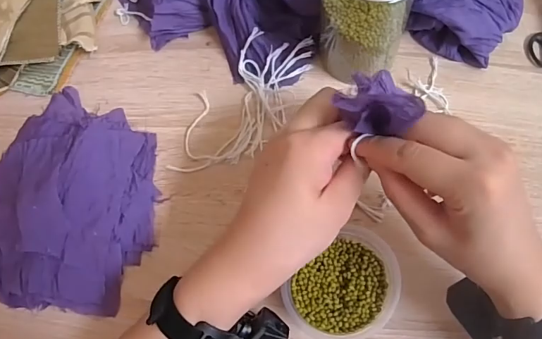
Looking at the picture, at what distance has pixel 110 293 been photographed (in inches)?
14.82

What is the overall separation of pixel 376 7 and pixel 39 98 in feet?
1.251

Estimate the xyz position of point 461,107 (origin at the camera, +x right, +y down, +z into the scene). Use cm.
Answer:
(20.0, -6.7, 42.3)

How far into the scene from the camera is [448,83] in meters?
0.431

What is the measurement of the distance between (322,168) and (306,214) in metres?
0.032

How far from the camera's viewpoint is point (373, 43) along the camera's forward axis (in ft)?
1.216

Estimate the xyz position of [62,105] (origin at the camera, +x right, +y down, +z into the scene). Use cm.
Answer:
(-23.3, -7.5, 44.5)

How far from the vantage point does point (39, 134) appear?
0.422 meters

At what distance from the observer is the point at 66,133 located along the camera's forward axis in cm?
42.3

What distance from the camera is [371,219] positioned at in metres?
0.391

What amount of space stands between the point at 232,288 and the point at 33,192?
228mm

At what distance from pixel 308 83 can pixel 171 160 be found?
159 millimetres

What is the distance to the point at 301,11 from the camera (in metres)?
0.428

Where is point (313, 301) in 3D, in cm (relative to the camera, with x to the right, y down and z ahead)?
(3.5, 10.6, 33.8)

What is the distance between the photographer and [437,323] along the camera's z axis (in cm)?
36.1

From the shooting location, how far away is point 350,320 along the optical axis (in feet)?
1.072

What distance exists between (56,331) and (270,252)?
0.833 feet
